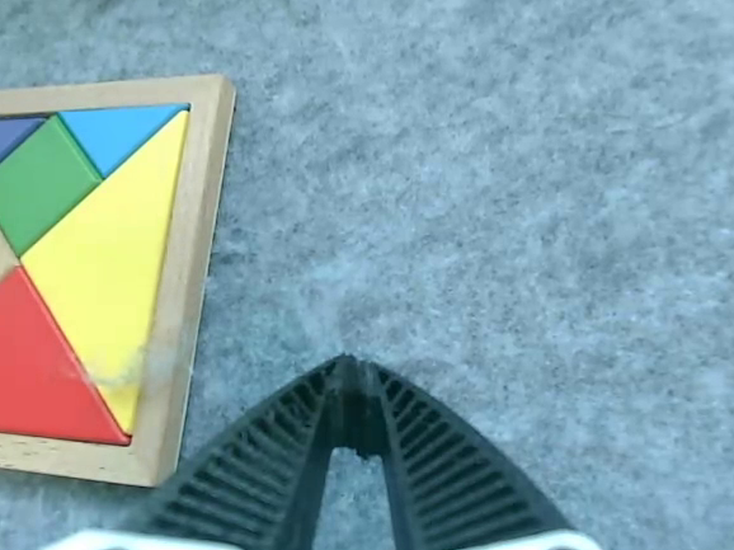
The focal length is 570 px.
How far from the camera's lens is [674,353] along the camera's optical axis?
0.443 ft

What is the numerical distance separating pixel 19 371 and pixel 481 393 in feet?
0.428

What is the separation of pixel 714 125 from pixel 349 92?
0.338 ft

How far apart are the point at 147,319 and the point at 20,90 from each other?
0.332ft

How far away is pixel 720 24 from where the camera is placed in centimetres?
15.2

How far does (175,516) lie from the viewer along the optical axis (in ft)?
0.277

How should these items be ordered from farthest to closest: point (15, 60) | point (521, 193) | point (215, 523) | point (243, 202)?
point (15, 60) > point (243, 202) > point (521, 193) > point (215, 523)

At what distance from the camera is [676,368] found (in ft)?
0.440

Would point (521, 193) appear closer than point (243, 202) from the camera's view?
Yes

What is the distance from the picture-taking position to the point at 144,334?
163 mm

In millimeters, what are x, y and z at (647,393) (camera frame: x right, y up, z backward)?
(67, -28, -135)

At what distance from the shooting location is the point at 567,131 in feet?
0.511

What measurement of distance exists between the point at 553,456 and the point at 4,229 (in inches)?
6.87

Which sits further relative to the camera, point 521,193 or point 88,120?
point 88,120

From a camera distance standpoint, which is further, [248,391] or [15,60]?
[15,60]

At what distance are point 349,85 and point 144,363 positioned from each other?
10.1cm

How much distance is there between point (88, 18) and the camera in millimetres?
214

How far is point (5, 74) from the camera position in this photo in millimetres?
217

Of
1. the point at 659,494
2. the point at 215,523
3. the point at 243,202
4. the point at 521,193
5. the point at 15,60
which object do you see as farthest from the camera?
the point at 15,60

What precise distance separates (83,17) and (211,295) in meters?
0.124

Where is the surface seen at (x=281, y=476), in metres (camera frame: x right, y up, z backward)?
(-0.014, -0.032, -0.094)

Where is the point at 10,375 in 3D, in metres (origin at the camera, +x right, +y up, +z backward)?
(-0.102, -0.029, -0.170)

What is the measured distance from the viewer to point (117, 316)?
0.166m
